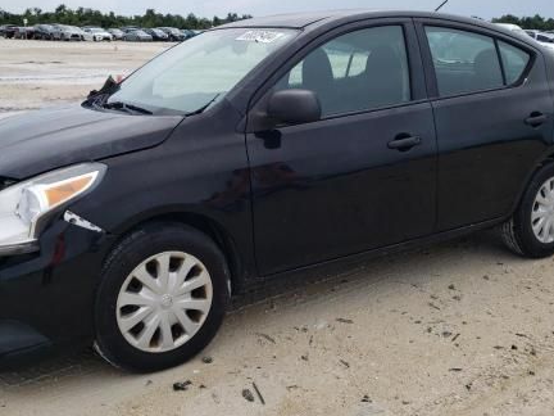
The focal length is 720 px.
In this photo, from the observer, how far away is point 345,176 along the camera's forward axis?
12.7 feet

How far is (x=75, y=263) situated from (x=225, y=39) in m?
1.88

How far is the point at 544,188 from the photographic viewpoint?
16.0ft

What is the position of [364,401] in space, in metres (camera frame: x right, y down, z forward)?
(0.39, 0.86, 3.24)

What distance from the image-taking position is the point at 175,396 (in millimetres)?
3277

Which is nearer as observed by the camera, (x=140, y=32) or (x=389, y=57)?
(x=389, y=57)

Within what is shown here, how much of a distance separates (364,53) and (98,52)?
124 ft

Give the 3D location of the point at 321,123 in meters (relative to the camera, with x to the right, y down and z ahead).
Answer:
(0.24, -0.45, 3.82)

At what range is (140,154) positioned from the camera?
3308 millimetres

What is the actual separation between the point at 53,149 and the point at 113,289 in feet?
2.33

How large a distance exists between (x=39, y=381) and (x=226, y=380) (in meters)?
0.88

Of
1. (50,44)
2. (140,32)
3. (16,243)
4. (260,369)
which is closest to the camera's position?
(16,243)

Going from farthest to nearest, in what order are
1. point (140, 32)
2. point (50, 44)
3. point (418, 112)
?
point (140, 32)
point (50, 44)
point (418, 112)

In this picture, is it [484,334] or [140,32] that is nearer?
[484,334]

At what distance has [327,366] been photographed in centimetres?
354

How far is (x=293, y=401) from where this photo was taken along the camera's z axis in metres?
3.24

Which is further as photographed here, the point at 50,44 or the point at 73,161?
the point at 50,44

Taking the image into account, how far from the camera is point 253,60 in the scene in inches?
151

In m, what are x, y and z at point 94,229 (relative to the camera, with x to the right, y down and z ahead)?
(-0.79, 0.09, 3.11)

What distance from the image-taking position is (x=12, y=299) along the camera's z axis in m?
3.00

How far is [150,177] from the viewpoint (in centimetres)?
327

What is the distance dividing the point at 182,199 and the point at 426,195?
1601mm

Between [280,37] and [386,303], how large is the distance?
167cm
